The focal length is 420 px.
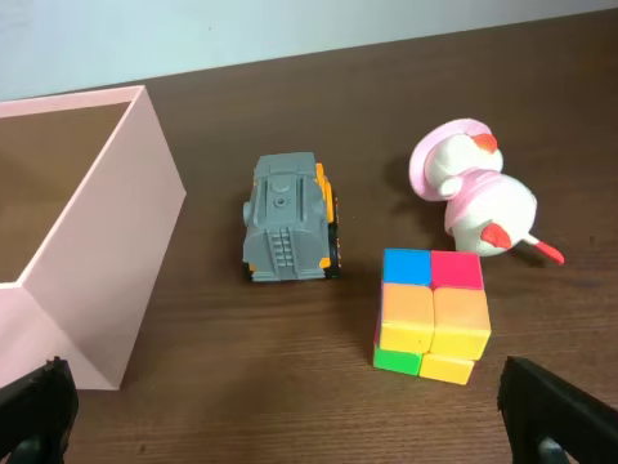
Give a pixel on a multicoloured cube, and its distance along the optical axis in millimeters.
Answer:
(434, 316), 204 millimeters

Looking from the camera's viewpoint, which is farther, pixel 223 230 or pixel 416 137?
pixel 416 137

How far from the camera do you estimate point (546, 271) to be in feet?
0.92

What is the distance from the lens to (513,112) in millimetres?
417

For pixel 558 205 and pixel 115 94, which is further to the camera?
pixel 558 205

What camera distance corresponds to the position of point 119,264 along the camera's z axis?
9.84 inches

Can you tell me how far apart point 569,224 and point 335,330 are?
0.18 metres

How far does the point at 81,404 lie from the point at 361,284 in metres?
0.19

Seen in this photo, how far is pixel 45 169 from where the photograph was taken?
0.34m

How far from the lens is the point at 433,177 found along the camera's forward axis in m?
0.31

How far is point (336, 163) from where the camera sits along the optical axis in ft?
1.25

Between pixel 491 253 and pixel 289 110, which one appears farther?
pixel 289 110

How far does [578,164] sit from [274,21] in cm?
39.0

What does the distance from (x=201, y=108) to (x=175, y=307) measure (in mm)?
288

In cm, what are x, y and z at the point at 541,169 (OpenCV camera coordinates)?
(18.8, -5.1, 35.3)

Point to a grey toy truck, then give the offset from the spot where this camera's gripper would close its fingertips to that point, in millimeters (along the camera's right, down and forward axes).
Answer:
[287, 219], offset (-5, -41, 140)

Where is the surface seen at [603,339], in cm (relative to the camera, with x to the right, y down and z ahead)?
(16.2, 6.0, 24.3)

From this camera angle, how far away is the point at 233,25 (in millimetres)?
538

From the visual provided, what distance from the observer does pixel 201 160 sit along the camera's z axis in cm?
40.7
